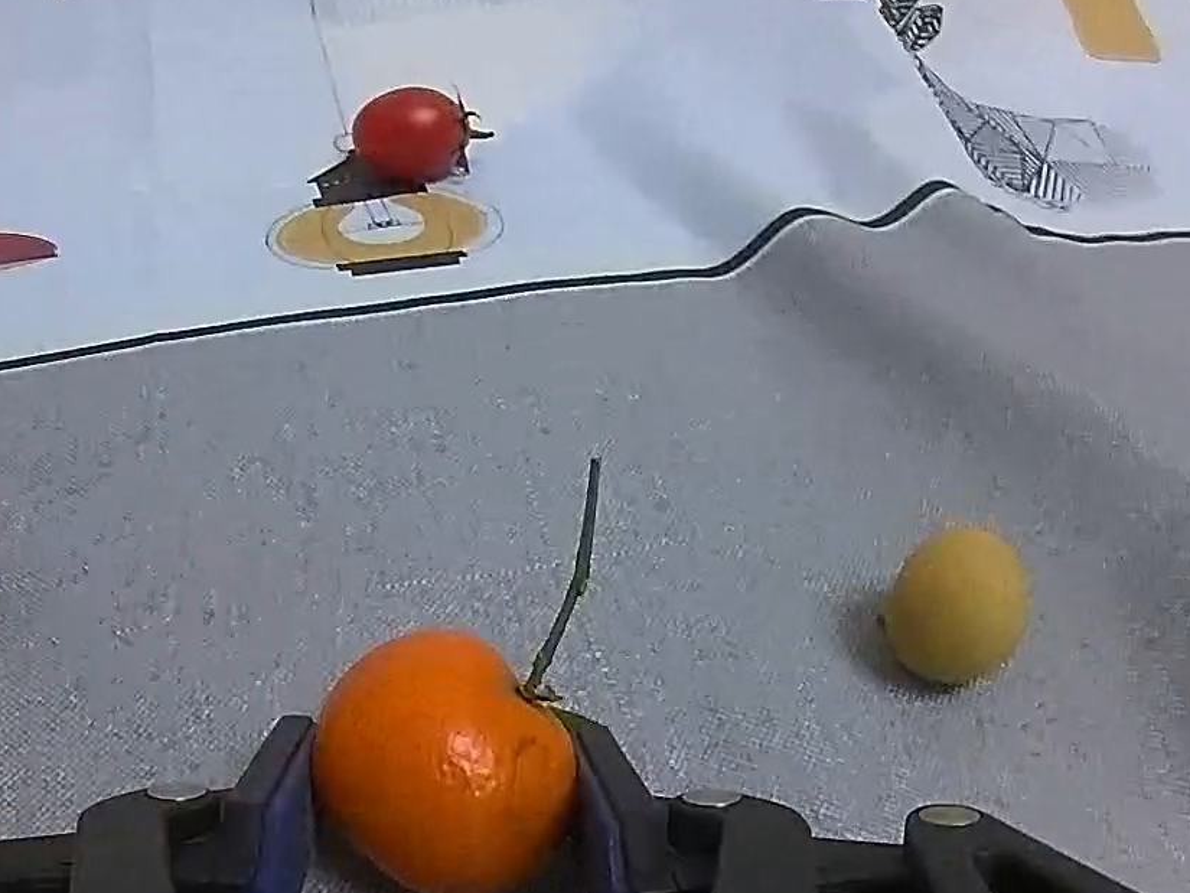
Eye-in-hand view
1. Depth-wise, the red fruit seen at x=413, y=132 or the orange seen at x=453, y=782: which comes first?
I'd say the orange.
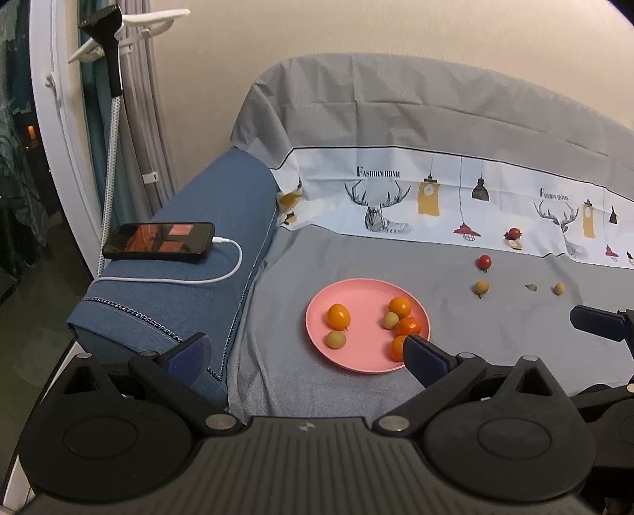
2. Depth-wise, the orange seen at x=337, y=317 or the blue cushion seen at x=232, y=193: which comes first?
I'd say the orange.
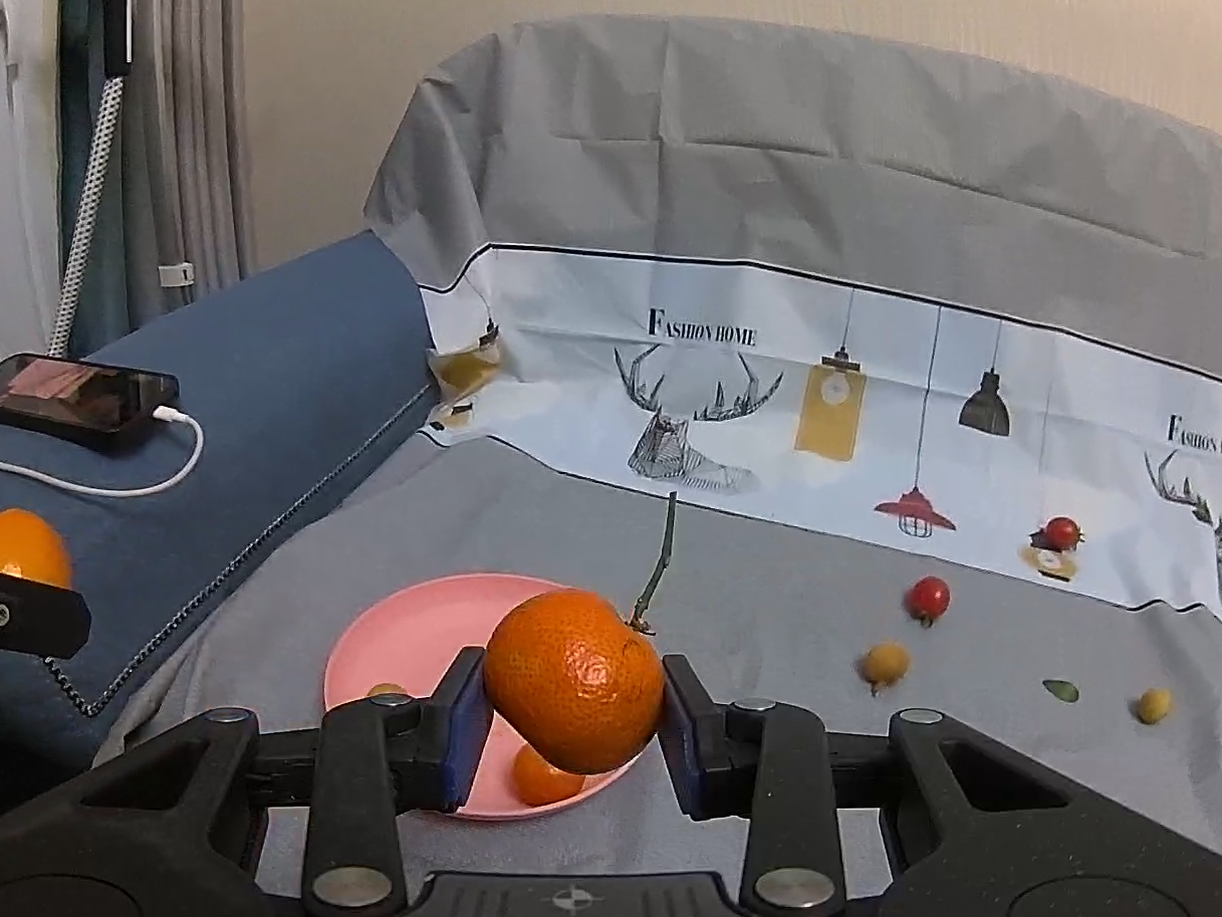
3. Depth-wise, the orange seen at x=568, y=674 or the red fruit seen at x=931, y=598: which comes first?
I'd say the orange.
